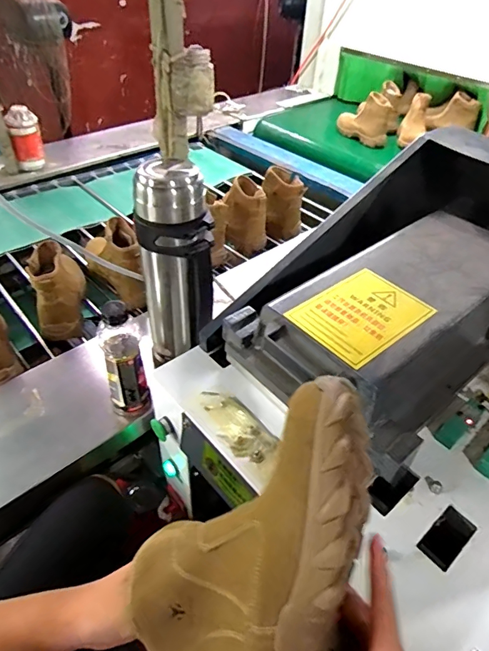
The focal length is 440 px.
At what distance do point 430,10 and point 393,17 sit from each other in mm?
155

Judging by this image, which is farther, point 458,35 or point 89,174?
point 458,35

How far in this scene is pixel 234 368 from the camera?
70.4cm

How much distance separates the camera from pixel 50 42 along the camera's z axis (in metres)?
1.589

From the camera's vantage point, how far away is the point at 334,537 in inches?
11.06

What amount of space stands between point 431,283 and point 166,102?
0.501 m

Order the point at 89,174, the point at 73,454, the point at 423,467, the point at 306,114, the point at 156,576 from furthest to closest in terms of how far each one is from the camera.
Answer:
1. the point at 306,114
2. the point at 89,174
3. the point at 73,454
4. the point at 423,467
5. the point at 156,576

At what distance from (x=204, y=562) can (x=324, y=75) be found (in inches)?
94.72

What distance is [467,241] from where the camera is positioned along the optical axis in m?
0.750

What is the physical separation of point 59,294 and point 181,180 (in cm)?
41.8

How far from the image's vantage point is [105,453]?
769 mm

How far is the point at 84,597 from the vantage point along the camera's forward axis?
38.0 cm

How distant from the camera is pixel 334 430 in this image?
0.305 meters

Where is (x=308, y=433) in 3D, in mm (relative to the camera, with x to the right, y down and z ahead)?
(46, 77, 314)

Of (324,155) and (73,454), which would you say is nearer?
(73,454)

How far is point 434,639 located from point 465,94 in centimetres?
203.6

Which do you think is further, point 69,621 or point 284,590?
point 69,621

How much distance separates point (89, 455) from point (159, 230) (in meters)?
0.395

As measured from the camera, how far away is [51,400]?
0.826 m

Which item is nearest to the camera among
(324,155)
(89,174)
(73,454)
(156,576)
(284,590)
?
(284,590)

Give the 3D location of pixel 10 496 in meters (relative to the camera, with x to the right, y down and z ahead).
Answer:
(-0.360, 0.263, 0.679)

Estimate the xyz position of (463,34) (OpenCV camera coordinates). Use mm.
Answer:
(910, -1211, 1836)

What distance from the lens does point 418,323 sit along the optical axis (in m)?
0.592
